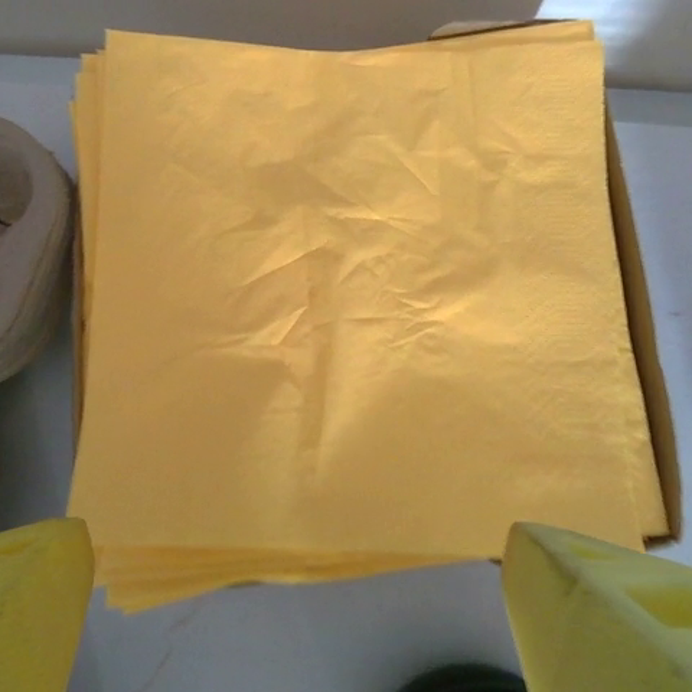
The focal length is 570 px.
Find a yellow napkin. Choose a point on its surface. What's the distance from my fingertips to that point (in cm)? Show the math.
Where the fingertips would meet: pixel (299, 548), depth: about 9.4 cm
Yellow napkin: pixel (359, 359), depth: about 21.0 cm
Forward = object depth - fingertip depth = 21.0 - 9.4 = 11.6 cm
Right of the fingertips: about 2.4 cm
Down from the fingertips: about -2.9 cm
Straight-line distance = sqrt(forward^2 + right^2 + down^2) = sqrt(11.6^2 + 2.4^2 + (-2.9)^2) = 12.2 cm
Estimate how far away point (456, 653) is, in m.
0.239
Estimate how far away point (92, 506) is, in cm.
19.6
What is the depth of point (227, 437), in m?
0.204
